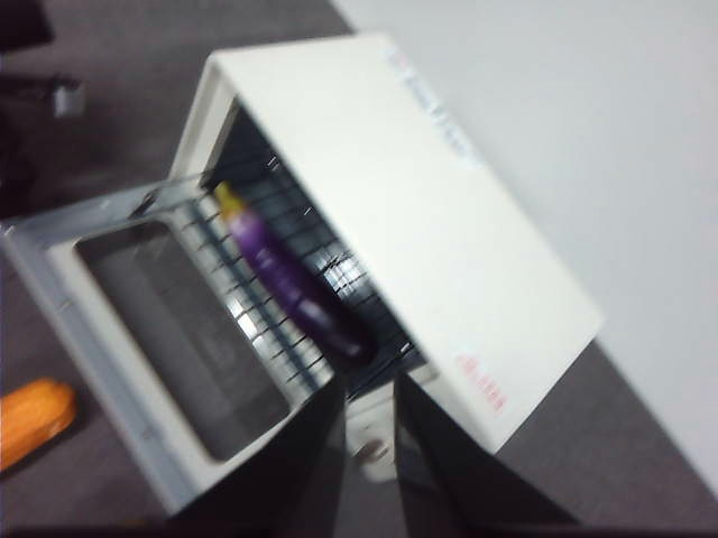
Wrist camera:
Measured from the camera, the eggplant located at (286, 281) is 0.426 m away.
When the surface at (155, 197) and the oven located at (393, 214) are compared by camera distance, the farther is the surface at (155, 197).
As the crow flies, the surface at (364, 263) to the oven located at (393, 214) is 0.058 m.
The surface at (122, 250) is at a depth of 0.489 m.
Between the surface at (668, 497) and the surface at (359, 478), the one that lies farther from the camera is the surface at (668, 497).
